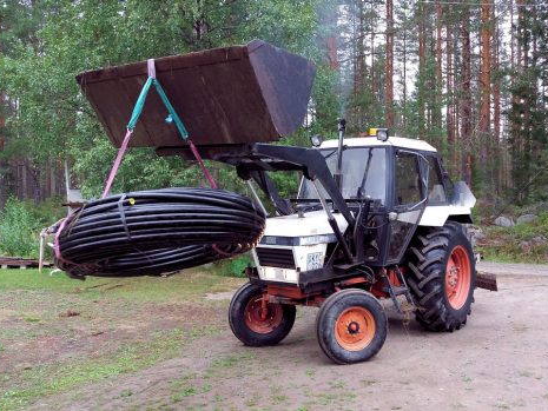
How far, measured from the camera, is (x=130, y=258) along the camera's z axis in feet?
13.5

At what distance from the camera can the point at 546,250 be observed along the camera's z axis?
16.2m

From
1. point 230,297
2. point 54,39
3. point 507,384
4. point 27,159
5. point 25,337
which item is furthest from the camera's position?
point 27,159

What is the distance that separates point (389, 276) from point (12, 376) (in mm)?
3940

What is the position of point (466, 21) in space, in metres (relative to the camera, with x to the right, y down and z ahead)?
(6.93, -6.63, 22.19)

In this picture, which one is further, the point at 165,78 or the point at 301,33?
the point at 301,33

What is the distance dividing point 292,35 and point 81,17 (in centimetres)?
436

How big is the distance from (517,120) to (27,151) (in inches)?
862

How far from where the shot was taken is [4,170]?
33718 millimetres

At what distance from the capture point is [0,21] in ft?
103

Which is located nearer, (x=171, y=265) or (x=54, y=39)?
(x=171, y=265)

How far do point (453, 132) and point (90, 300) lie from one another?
21.1 m

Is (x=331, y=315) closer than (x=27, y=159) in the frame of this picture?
Yes

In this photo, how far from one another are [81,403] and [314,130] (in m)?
9.08

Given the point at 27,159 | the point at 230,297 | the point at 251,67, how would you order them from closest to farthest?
the point at 251,67
the point at 230,297
the point at 27,159

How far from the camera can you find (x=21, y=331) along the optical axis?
313 inches

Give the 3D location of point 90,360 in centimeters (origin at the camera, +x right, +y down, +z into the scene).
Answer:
(-188, 159, 643)

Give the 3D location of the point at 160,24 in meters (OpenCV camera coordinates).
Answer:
(-2.05, -3.29, 11.33)

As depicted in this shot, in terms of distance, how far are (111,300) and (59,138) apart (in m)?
4.50

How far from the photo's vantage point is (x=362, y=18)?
89.2ft

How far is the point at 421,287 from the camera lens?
678cm

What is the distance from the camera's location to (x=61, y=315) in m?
9.02

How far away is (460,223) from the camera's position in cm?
789
